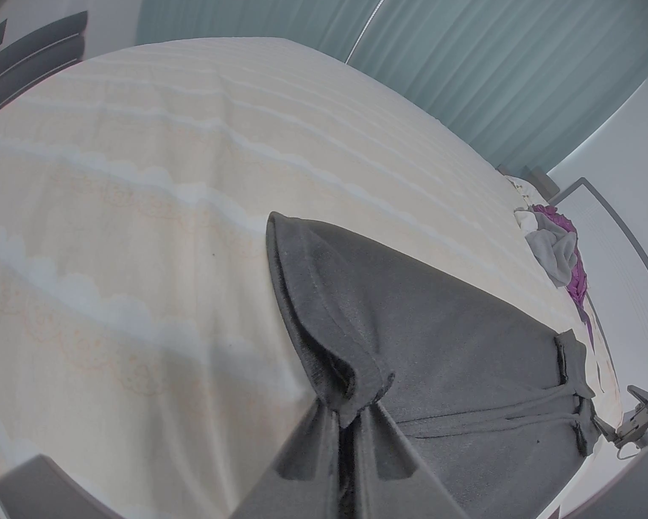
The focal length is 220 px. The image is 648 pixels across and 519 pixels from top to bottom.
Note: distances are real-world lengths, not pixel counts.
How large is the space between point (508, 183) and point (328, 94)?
1.20 metres

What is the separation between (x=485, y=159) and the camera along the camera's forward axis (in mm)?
1338

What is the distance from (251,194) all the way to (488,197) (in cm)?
54.4

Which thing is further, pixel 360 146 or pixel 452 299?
pixel 360 146

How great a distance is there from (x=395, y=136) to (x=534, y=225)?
0.49 metres

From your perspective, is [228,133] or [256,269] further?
[228,133]

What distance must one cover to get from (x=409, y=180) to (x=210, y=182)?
222mm

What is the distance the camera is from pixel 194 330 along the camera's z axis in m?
0.08

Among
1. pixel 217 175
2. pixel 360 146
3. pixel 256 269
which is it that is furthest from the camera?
pixel 360 146

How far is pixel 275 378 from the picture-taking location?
0.09 m

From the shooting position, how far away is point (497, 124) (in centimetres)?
111.6

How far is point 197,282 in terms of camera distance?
96 millimetres

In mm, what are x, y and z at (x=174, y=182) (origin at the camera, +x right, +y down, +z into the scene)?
(-92, -48, 120)

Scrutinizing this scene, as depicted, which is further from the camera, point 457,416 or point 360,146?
point 360,146

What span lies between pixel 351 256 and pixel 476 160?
38.59 inches

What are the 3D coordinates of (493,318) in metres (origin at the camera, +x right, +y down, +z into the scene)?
(0.163, 0.055, 0.170)

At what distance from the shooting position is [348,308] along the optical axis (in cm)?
11.8

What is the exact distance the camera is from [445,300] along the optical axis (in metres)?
0.16

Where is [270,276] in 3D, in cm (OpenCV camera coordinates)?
(-2.9, 0.9, 11.7)

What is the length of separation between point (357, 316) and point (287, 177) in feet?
0.37

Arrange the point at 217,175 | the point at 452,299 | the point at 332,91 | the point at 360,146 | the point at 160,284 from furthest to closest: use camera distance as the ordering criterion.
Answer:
the point at 332,91 > the point at 360,146 > the point at 452,299 > the point at 217,175 > the point at 160,284

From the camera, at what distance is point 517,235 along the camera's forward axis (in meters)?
0.39

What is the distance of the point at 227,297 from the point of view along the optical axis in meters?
0.10
